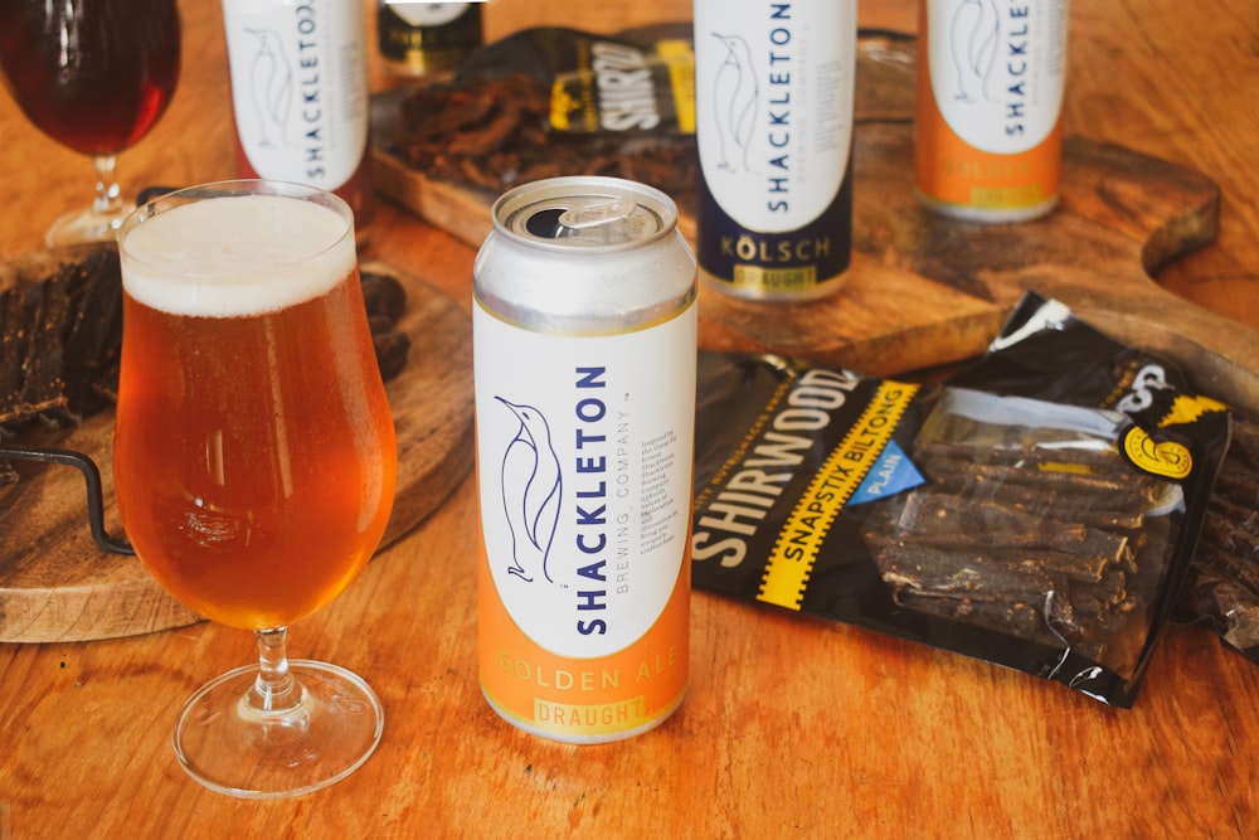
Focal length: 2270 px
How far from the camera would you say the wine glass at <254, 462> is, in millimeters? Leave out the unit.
664
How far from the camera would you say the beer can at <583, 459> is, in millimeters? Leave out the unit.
666
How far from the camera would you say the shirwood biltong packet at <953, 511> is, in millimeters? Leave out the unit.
803
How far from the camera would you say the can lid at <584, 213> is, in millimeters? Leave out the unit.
665
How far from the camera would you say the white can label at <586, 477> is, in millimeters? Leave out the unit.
669
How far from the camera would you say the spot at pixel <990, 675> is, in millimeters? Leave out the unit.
753
